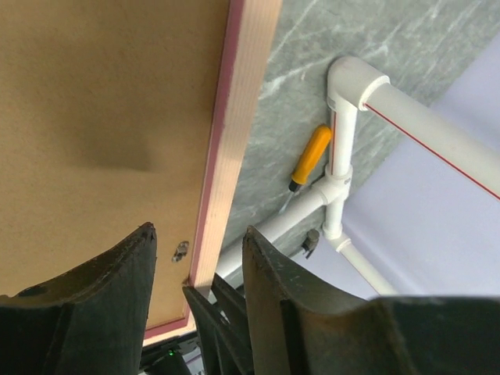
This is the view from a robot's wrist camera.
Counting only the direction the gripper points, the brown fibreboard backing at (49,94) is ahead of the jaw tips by 39 millimeters.
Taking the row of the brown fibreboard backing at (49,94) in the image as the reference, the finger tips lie below it.
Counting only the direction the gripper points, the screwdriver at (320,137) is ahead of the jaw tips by 193 millimeters.
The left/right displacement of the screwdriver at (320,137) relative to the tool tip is 120 millimeters right.
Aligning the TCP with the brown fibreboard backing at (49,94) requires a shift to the left.
